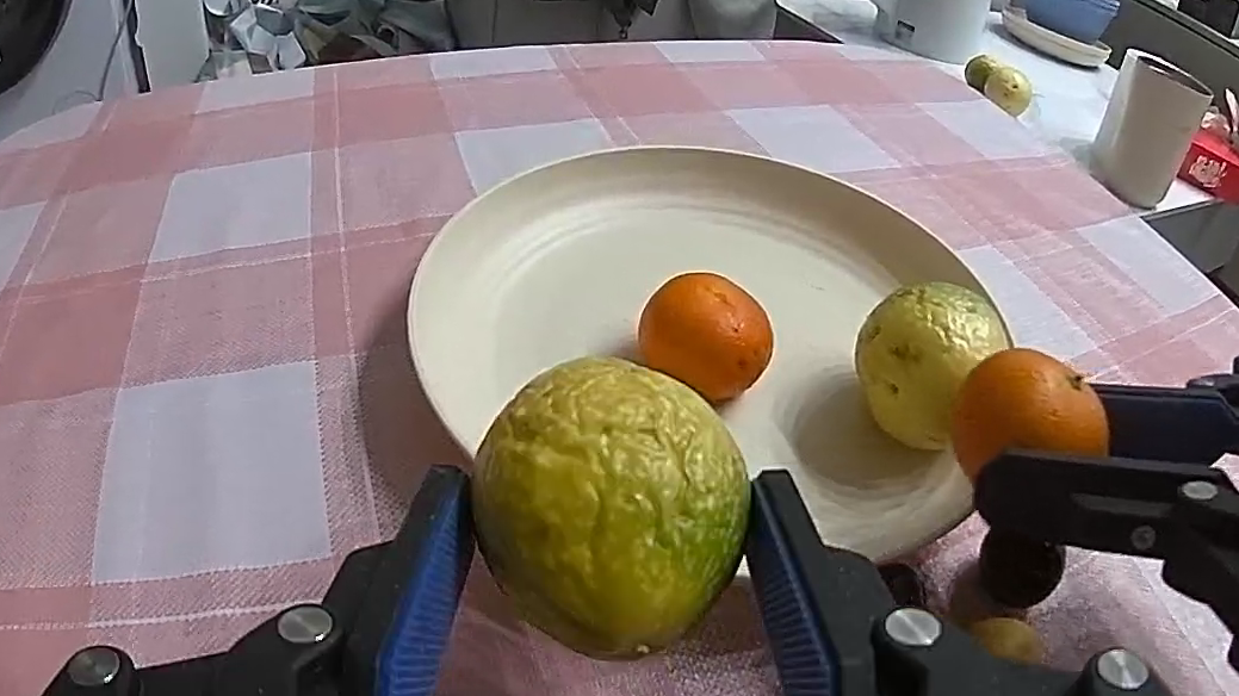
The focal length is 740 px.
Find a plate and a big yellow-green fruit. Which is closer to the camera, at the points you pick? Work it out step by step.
Plate: at (545, 275), depth ~ 30.5 cm
Big yellow-green fruit: at (612, 480), depth ~ 10.0 cm
Comparison: 10.0 < 30.5
Closer: big yellow-green fruit
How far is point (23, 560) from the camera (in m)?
0.176
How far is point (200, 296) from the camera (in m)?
0.288
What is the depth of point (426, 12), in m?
1.654
